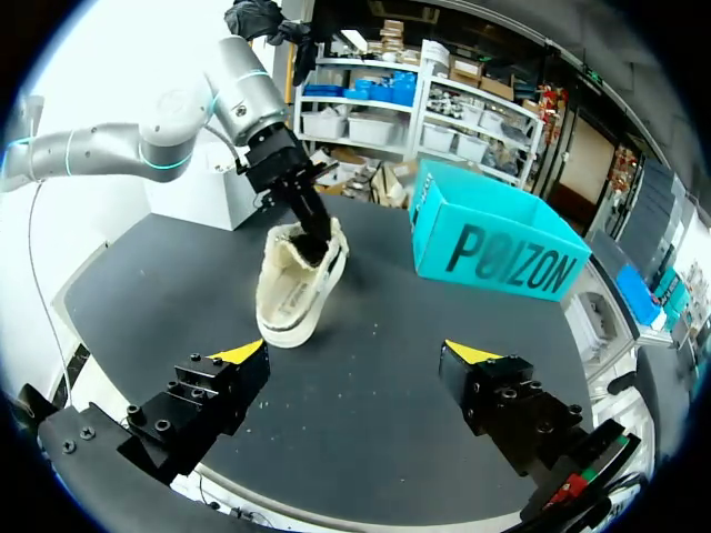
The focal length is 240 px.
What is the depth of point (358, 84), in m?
1.759
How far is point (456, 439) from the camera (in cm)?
20.8
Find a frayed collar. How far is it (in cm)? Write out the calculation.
Position in the image: (298, 283)
Edges: (260, 272), (333, 287)
Apparent size = sqrt((333 - 260)^2 + (287 - 272)^2) = 75 px
Actual size: about 10.5 cm
Depth = focal length * actual size / apparent size = 240 * 10.5 / 75 = 33.6 cm
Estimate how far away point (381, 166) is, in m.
1.798
